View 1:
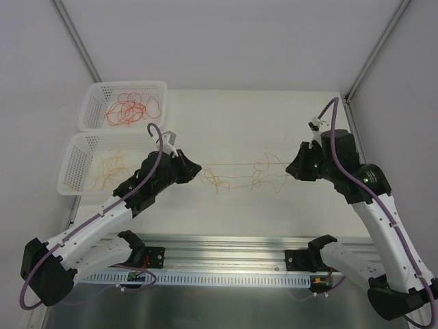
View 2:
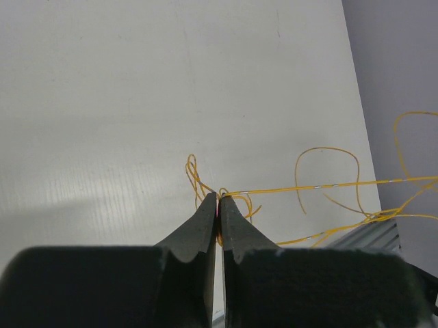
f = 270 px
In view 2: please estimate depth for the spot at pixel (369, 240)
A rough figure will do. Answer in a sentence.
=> The depth of the spot at pixel (369, 240) is 60 centimetres.
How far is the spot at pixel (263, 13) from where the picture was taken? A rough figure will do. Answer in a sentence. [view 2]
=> Relative to the camera, the spot at pixel (263, 13) sits at a depth of 46 centimetres.
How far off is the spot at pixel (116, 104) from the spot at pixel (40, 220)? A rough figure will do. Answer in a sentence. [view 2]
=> Measured in 3D, the distance from the spot at pixel (40, 220) to the spot at pixel (116, 104) is 14 centimetres.
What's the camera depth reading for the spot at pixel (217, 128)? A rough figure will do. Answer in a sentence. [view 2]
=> The range from the camera to the spot at pixel (217, 128) is 37 centimetres.
